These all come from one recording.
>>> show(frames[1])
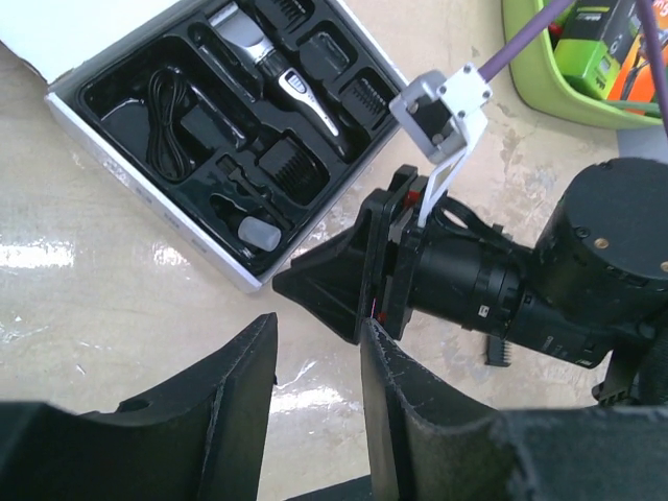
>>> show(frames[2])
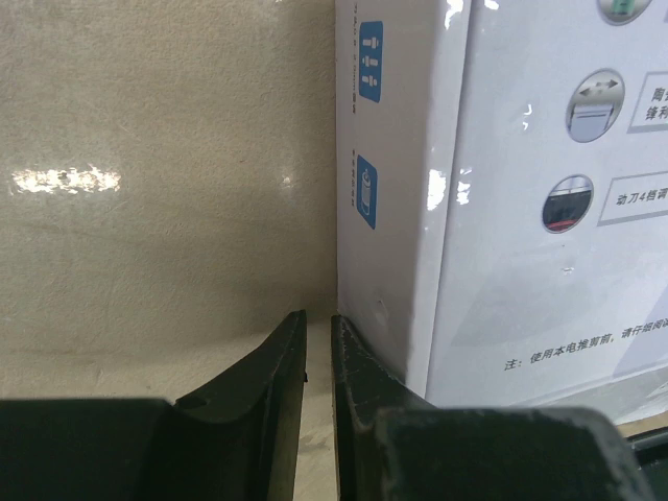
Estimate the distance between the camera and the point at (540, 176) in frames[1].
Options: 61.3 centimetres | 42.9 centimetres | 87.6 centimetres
61.3 centimetres
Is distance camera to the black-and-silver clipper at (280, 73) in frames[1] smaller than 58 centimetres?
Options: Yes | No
Yes
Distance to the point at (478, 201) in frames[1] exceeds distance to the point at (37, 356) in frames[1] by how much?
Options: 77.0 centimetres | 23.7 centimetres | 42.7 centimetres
23.7 centimetres
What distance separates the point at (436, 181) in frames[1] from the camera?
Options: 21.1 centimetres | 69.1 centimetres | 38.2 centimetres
21.1 centimetres
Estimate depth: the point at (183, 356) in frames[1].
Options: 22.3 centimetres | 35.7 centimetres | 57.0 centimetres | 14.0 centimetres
35.7 centimetres
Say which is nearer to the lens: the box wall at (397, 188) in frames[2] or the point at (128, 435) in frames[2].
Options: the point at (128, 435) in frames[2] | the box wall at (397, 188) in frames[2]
the point at (128, 435) in frames[2]
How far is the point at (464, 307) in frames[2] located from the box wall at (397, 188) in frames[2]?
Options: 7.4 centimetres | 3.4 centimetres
3.4 centimetres
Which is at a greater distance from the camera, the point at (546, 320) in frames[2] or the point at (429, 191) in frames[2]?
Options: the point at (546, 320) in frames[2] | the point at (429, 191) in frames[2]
the point at (546, 320) in frames[2]
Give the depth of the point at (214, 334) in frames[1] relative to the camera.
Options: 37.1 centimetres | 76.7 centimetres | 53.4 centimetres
37.1 centimetres
